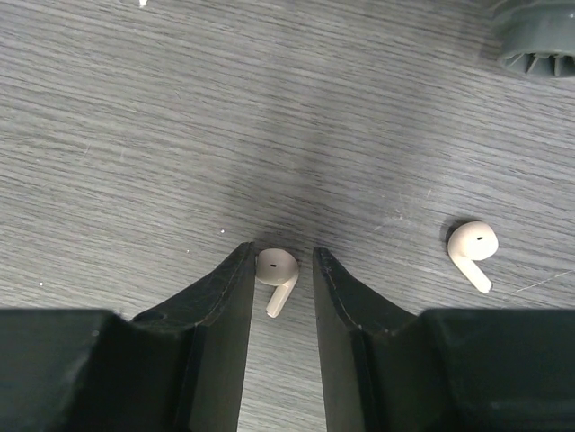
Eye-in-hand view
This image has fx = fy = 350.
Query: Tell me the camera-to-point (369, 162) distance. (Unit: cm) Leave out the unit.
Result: 14.2
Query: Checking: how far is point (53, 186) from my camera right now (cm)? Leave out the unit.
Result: 15.5
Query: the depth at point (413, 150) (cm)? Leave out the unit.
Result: 14.0
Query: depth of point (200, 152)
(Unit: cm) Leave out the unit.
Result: 14.6
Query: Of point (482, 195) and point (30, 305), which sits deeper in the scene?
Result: point (30, 305)
